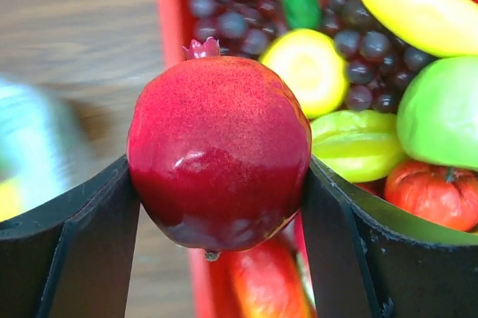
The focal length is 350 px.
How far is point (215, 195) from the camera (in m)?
0.11
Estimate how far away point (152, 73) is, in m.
0.35
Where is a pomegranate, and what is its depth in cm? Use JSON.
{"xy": [217, 149], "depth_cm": 10.8}
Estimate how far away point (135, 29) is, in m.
0.36
